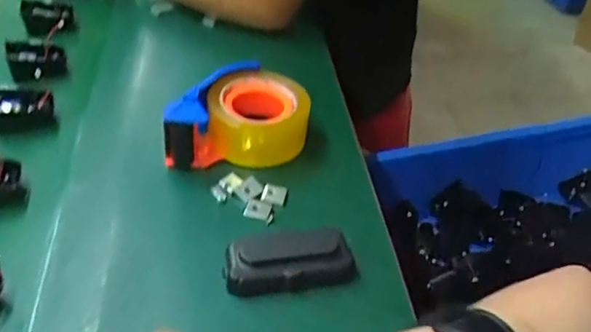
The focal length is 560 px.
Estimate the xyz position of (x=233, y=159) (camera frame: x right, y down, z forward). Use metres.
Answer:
(-0.063, -0.006, 0.571)

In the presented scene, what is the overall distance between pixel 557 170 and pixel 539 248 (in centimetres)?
18.5

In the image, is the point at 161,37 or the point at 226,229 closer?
the point at 226,229

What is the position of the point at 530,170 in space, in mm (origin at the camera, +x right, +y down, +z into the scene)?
(413, 8, 988)

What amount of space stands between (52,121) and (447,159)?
1.932 feet

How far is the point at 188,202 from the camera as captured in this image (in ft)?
1.764

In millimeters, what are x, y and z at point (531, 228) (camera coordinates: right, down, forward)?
(387, 102, 919)

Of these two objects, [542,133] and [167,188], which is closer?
[167,188]

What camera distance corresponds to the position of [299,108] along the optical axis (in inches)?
22.54

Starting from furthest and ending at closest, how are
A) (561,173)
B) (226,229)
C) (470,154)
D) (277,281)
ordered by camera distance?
(561,173)
(470,154)
(226,229)
(277,281)

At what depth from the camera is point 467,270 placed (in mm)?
801

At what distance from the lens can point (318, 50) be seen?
716 millimetres

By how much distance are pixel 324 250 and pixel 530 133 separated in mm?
580

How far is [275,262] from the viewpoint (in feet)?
1.502

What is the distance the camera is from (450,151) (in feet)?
2.933

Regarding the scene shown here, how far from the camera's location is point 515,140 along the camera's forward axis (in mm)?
913

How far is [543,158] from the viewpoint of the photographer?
97.4cm

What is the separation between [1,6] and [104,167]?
0.293m

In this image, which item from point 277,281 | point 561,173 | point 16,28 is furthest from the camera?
point 561,173

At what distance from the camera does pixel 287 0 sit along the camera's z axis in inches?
25.79

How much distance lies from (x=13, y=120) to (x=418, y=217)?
616mm

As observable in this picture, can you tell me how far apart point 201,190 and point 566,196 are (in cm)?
75.7

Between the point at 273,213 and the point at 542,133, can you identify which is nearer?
the point at 273,213
